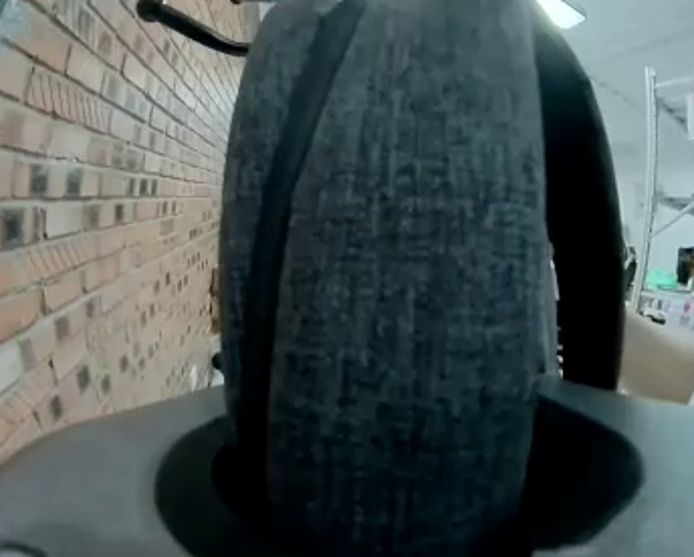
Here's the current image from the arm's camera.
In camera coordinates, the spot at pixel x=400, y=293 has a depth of 6.5 cm.
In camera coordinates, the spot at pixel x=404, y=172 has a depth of 6.2 cm.
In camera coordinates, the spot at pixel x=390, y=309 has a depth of 6.6 cm.
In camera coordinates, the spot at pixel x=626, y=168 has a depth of 276.1 cm.
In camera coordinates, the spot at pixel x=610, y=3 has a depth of 106.2 cm.
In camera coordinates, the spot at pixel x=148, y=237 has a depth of 80.1 cm.
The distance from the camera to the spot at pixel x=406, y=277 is 6.5 cm.
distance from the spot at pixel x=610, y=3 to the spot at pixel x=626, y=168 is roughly 256.5 cm
